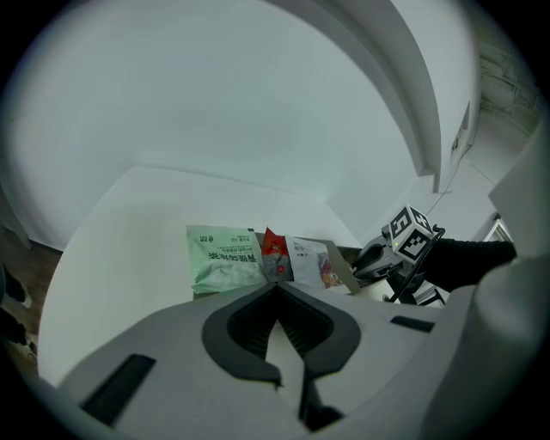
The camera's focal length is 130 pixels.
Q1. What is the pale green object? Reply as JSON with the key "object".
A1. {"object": "packet"}

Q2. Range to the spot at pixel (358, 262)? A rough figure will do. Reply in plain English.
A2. 29 centimetres.

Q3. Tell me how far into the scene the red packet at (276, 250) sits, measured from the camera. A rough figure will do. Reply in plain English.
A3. Maybe 17 centimetres.

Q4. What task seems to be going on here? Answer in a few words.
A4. Handling packets on a table

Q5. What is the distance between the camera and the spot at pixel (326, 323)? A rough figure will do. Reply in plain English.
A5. That's 6 centimetres.

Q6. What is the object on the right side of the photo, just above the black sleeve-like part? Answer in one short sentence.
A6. It is a white cube with black square marker patterns on its faces.

